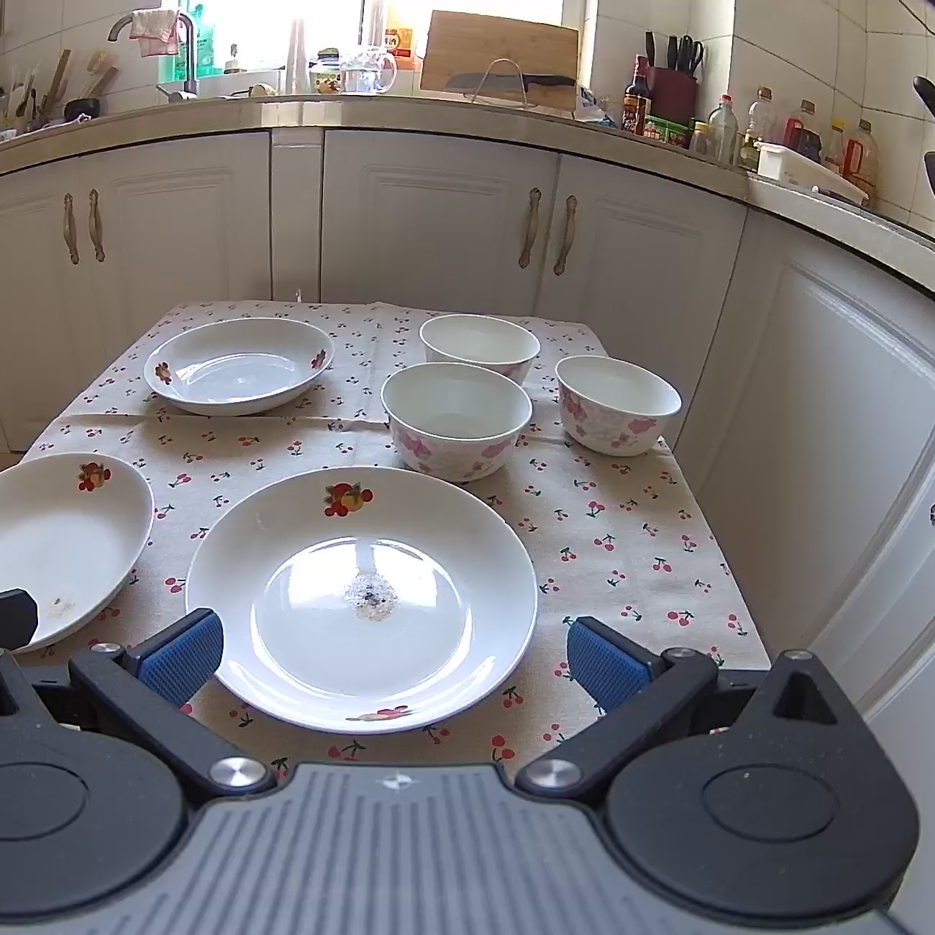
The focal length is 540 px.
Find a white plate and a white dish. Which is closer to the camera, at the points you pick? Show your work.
White plate: at (357, 598), depth ≈ 29.2 cm
White dish: at (457, 420), depth ≈ 42.4 cm
Compare the depths: 29.2 < 42.4
Closer to the camera: white plate
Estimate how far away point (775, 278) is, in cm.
67.8
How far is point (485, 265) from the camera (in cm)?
84.7
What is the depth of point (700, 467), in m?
0.957
